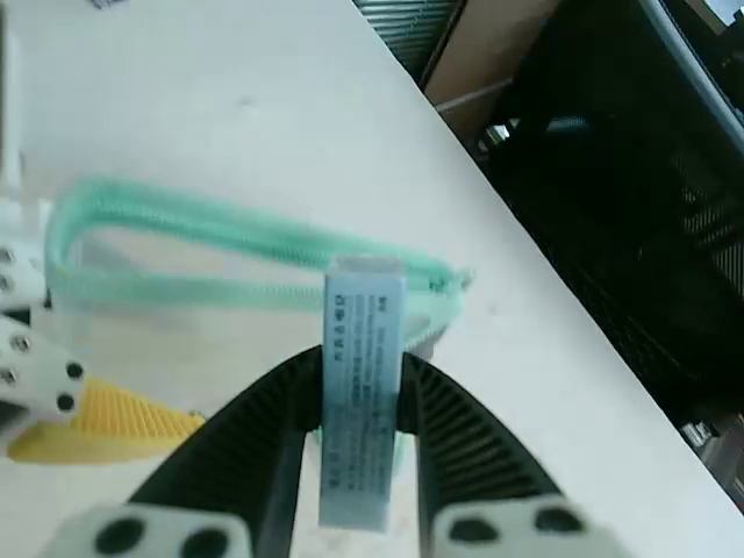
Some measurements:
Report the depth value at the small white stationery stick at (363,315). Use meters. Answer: About 0.115 meters.
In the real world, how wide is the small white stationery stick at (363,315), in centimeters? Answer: I'd say 1.7 centimeters.
